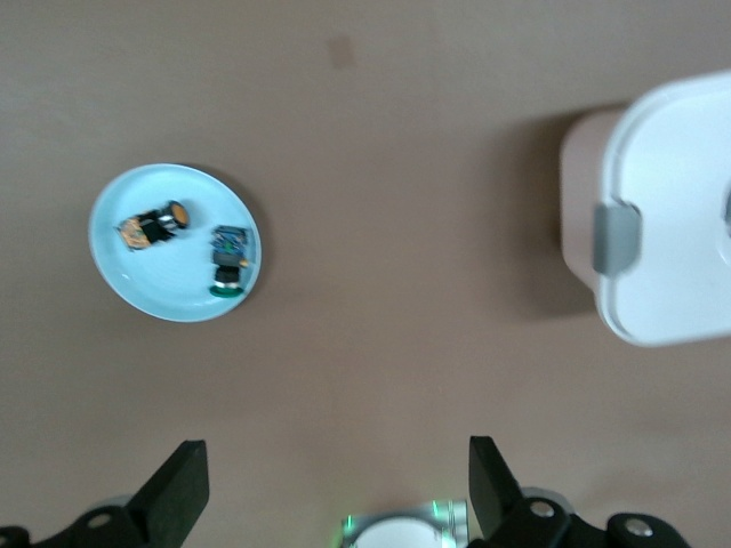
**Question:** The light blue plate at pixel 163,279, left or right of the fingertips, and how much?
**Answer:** 23.8 cm left, more or less.

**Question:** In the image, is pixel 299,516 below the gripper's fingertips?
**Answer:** Yes.

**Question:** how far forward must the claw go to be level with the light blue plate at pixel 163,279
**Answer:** 37.1 cm forward.

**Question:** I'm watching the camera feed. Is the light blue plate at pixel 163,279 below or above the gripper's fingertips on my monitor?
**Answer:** The light blue plate at pixel 163,279 appears above the gripper's fingertips in the shot.

